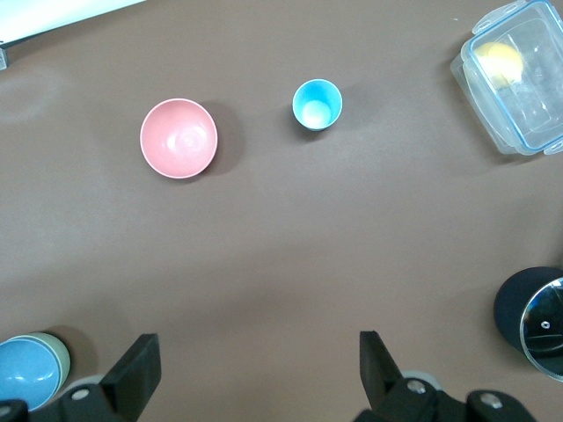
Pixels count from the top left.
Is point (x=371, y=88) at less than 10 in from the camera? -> no
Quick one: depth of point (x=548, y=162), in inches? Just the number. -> 22.9
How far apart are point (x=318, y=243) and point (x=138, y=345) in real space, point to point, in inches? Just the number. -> 19.7
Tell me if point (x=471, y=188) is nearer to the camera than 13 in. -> no
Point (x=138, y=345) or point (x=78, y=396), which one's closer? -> point (x=78, y=396)
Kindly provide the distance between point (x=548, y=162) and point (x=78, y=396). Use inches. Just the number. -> 28.3
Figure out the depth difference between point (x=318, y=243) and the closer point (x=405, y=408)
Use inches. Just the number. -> 20.8
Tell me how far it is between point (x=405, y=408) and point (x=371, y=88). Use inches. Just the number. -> 22.9
